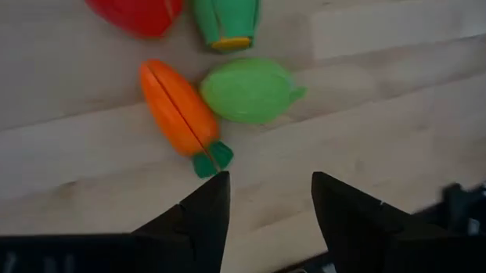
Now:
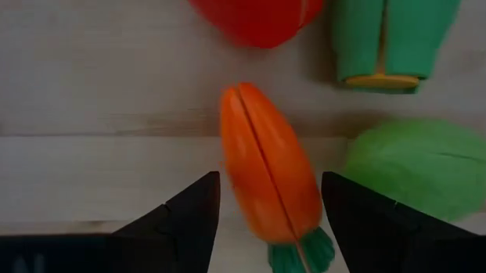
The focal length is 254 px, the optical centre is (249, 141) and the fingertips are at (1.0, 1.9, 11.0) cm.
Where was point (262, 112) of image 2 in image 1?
[166, 75]
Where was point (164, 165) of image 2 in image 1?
[111, 130]
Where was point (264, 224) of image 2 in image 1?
[184, 145]
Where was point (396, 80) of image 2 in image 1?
[235, 41]
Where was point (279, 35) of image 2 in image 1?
[161, 27]
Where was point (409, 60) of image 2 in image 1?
[236, 28]
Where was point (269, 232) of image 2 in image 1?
[188, 149]
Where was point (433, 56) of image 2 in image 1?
[251, 23]
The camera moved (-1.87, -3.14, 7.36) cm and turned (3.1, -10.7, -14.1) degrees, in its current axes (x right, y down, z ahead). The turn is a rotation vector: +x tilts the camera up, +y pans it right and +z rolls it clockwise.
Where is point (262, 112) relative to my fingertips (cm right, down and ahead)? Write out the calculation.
In image 1: (166, 75)
Lens distortion: small
With the camera's turn undone = (166, 75) rotated by (-3.1, 10.7, 14.1) degrees = (232, 80)
Disparity in y = 80 − 112 = -32 px
Pixels from centre = 80 − 141 = -61 px
Depth = (focal length × move down − pixels from centre × move ahead) / disparity = (254 × (-3.14) − (-61) × 7.36) / (-32) = (-797.56 − (-448.96)) / (-32) = -348.6 / (-32) = 10.9 cm
Right of the camera = (x − centre x) × depth / focal length = (262 − 249) × 10.9 / 254 = 0.6 cm
Down from the camera = (y − centre y) × depth / focal length = (112 − 141) × 10.9 / 254 = -1.2 cm
Offset = (right, down, depth) − fingertips = (0.6, -1.2, 10.9) − (1.0, 1.9, 11.0) = (-0.4, -3.1, -0.1) cm
Between the fingers? no
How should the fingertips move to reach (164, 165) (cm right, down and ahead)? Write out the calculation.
In image 1: (111, 130)
Lens distortion: small
With the camera's turn undone = (111, 130) rotated by (-3.1, 10.7, 14.1) degrees = (172, 119)
Disparity in y = 119 − 165 = -46 px
Pixels from centre = 119 − 141 = -22 px
Depth = (focal length × move down − pixels from centre × move ahead) / disparity = (254 × (-3.14) − (-22) × 7.36) / (-46) = (-797.56 − (-161.92)) / (-46) = -635.64 / (-46) = 13.8 cm
Right of the camera = (x − centre x) × depth / focal length = (164 − 249) × 13.8 / 254 = -4.6 cm
Down from the camera = (y − centre y) × depth / focal length = (165 − 141) × 13.8 / 254 = 1.3 cm
Offset = (right, down, depth) − fingertips = (-4.6, 1.3, 13.8) − (1.0, 1.9, 11.0) = (-5.6, -0.6, 2.8) cm
Between the fingers? no
